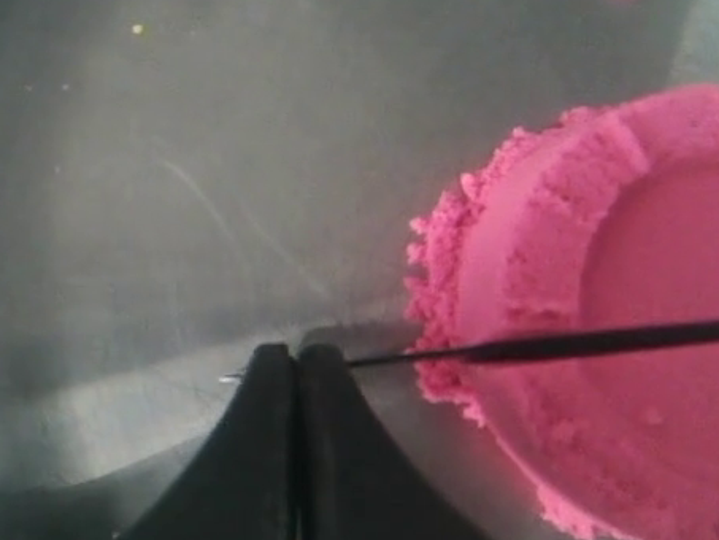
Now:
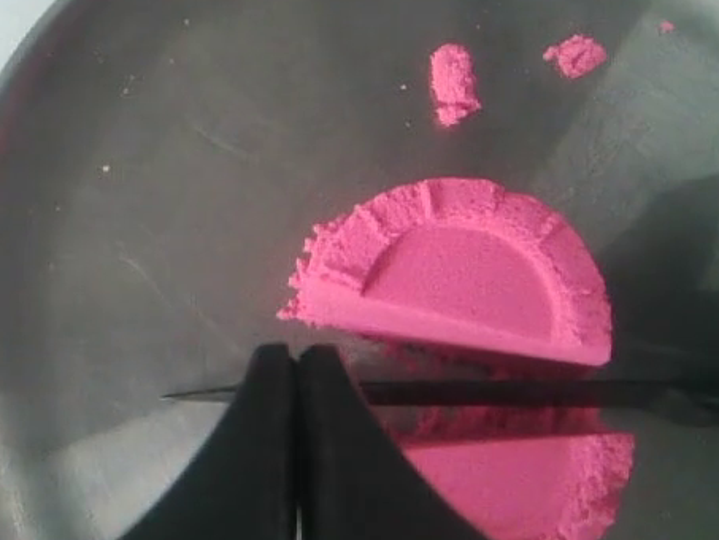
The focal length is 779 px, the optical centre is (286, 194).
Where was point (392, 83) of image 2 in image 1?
out of view
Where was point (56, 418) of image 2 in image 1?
[65, 386]
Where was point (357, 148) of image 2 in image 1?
[502, 12]
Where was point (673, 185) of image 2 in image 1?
out of view
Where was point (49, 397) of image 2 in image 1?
[55, 356]
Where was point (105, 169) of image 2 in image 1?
[136, 30]
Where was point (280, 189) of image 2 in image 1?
[389, 68]
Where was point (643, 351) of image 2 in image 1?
out of view
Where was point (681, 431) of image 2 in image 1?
out of view
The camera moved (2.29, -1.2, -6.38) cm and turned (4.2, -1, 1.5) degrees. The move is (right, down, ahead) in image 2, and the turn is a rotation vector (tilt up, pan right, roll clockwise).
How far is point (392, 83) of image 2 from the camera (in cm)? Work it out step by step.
Same point in image 1: out of view, so can't triangulate
Estimated depth ≈ 21.8 cm
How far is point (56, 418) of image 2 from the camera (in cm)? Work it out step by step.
Same point in image 1: (65, 386)
Lens distortion: small
Corrected for the turn = (65, 386) rotated by (-4.2, 1, -1.5) degrees = (81, 452)
Shift in y = 452 − 418 = 34 px
Pixels from centre = 452 − 194 = 258 px
Depth = (focal length × move down − pixels from centre × move ahead) / shift = (779 × (-1.2) − 258 × (-6.38)) / 34 = (-934.8 − (-1646.04)) / 34 = 711.24 / 34 = 20.9 cm
